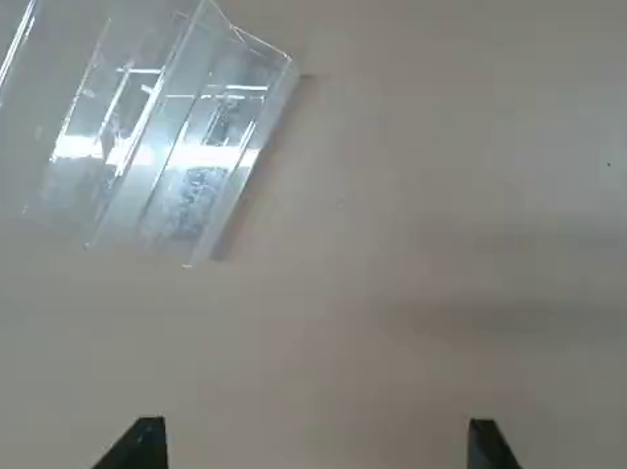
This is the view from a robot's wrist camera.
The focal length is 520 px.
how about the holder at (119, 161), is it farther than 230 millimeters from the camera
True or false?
True.
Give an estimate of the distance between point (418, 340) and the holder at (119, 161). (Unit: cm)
~38.0 centimeters.
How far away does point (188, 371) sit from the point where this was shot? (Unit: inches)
~23.2 inches.
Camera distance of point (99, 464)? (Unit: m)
~0.114 meters.
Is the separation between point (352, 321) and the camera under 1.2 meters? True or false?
True.
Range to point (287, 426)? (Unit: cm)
~58.4 centimeters.
